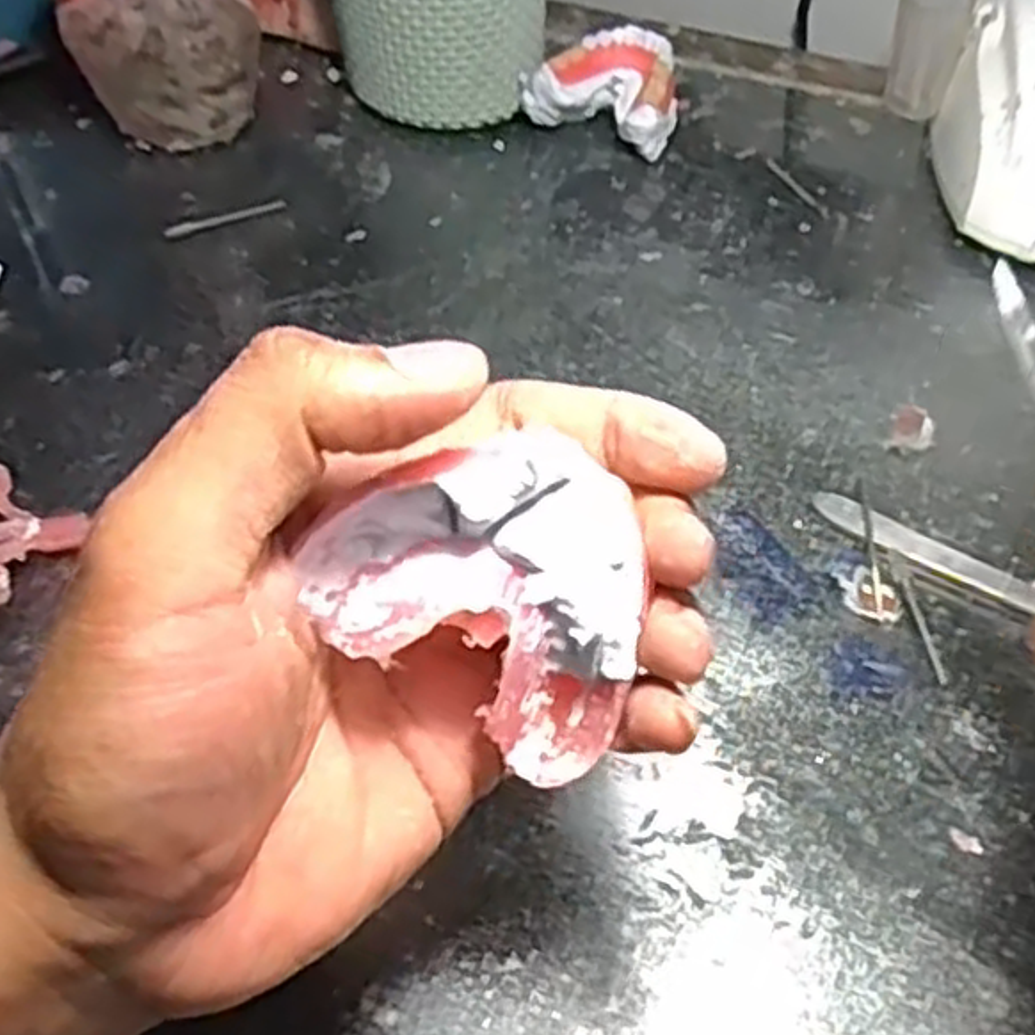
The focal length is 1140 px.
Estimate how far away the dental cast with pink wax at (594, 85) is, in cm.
51.1
